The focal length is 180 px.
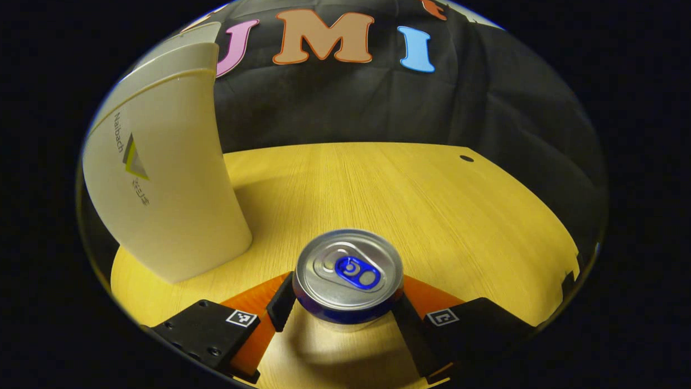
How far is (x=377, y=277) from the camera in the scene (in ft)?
0.29

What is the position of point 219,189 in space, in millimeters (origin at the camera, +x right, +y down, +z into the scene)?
(-131, -6, 150)

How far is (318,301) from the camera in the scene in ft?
0.26

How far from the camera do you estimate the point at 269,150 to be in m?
0.52

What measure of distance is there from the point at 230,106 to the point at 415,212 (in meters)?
0.64

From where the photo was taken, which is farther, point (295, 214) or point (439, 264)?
point (295, 214)

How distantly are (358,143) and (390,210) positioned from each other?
36.6cm

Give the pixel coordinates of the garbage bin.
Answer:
(164, 178)

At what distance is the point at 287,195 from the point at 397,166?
0.891 ft

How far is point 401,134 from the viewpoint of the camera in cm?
64.0

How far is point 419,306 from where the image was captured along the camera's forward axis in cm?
8.1

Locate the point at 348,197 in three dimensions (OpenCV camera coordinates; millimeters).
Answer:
(6, 7, 308)

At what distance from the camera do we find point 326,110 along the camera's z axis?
53.4 centimetres

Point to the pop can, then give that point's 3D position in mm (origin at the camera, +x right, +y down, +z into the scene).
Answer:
[348,275], at (2, 51, 89)

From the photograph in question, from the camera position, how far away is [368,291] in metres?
0.08

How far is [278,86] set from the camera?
0.43 meters

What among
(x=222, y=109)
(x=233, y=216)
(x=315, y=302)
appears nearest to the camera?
(x=315, y=302)

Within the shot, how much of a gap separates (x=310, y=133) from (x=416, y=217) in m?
0.49
